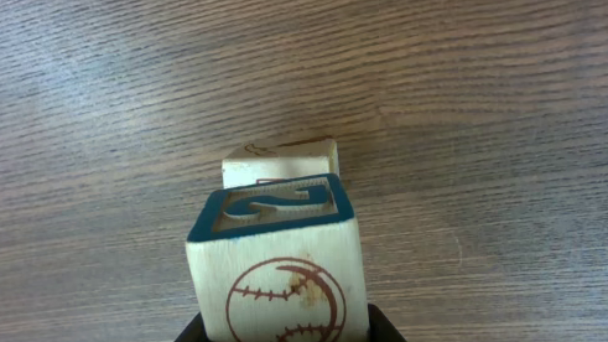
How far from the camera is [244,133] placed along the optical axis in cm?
17.2

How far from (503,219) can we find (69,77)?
0.644 feet

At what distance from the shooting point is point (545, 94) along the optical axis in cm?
15.4

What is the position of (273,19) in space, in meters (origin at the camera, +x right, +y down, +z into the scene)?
(-0.012, -0.059, 0.158)

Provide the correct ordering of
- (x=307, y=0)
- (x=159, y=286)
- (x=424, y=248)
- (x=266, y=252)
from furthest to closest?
(x=159, y=286)
(x=424, y=248)
(x=307, y=0)
(x=266, y=252)

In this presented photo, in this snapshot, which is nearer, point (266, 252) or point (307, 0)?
point (266, 252)

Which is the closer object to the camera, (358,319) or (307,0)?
(358,319)

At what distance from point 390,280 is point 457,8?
0.381 feet

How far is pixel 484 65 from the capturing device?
15.3 cm

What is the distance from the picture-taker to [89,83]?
0.17 metres

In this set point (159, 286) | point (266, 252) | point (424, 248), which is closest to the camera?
point (266, 252)

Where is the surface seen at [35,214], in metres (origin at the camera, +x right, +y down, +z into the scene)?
(-0.134, 0.022, 0.195)

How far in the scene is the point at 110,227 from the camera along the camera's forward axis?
19.2 cm

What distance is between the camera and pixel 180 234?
0.19 metres

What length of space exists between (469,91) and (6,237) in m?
0.23

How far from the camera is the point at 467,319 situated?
183 millimetres

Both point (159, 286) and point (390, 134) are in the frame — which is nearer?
point (390, 134)

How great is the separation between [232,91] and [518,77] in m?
0.11

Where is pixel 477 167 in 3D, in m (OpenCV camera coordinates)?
(0.070, -0.001, 0.164)

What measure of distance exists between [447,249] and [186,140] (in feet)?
0.41

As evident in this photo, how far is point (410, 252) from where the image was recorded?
0.18 m

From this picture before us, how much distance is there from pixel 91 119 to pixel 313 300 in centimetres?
15.0

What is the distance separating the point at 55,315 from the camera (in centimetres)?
21.1
